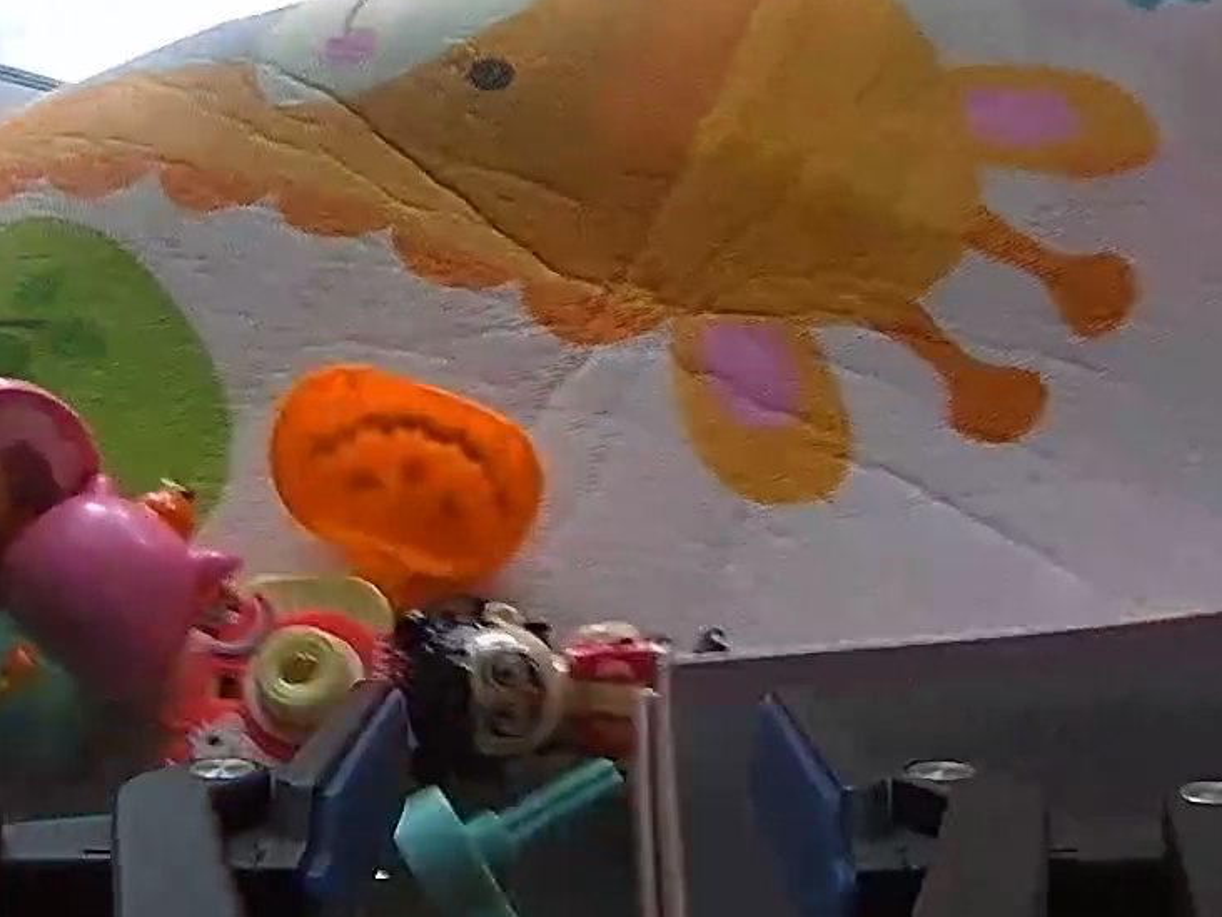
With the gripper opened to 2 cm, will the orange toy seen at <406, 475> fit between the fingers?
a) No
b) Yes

a

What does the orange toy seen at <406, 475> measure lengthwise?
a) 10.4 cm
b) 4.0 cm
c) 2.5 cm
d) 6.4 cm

d

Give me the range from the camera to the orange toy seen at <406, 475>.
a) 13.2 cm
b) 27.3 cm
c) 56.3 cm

b

